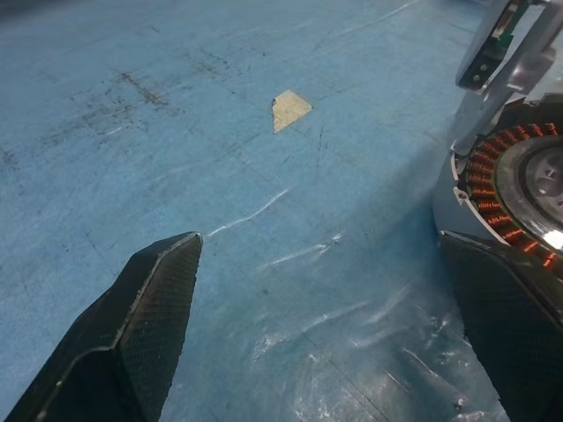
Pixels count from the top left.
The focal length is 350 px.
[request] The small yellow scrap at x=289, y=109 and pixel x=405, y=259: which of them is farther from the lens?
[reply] The small yellow scrap at x=289, y=109 lies farther out.
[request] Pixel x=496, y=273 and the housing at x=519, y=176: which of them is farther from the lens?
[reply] The housing at x=519, y=176 lies farther out.
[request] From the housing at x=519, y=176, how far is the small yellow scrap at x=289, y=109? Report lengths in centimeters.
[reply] Somewhere around 11.8 centimeters.
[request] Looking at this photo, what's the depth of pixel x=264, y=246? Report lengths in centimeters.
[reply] The camera is 13.8 centimeters from pixel x=264, y=246.
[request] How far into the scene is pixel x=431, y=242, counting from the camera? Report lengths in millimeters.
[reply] Maybe 134 millimeters.
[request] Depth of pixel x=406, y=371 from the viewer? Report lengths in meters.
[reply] The camera is 0.106 meters from pixel x=406, y=371.
